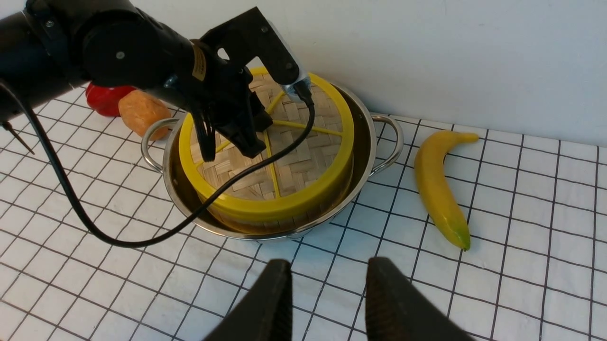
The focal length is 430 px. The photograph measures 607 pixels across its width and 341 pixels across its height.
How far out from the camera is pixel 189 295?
0.531m

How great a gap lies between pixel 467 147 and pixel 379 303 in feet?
1.838

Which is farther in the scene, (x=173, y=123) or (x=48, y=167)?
(x=48, y=167)

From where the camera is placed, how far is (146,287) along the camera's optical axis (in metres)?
0.543

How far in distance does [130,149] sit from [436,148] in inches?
18.19

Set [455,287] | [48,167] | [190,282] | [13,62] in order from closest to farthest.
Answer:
1. [13,62]
2. [455,287]
3. [190,282]
4. [48,167]

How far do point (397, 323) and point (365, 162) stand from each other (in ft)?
1.468

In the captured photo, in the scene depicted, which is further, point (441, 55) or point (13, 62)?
point (441, 55)

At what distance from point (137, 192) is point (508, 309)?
1.678ft

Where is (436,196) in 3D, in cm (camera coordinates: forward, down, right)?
(53.6, 2.3, 15.4)

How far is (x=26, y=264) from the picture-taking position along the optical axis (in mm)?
579

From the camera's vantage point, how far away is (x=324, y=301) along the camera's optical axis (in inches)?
20.00

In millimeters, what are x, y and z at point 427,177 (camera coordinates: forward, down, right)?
(553, -1, 147)

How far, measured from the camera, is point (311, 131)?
534 mm

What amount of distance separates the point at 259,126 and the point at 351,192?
5.23 inches

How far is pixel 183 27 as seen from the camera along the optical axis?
663mm

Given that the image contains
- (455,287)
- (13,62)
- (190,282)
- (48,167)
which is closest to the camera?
(13,62)

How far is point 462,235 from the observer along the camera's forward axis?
1.678ft

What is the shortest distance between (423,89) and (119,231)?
1.536 feet

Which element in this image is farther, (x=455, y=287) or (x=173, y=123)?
(x=173, y=123)

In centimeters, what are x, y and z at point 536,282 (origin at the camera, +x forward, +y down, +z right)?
(49.5, 11.9, 25.6)

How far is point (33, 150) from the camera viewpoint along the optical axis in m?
0.697

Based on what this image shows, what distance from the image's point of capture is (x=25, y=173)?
67.1cm
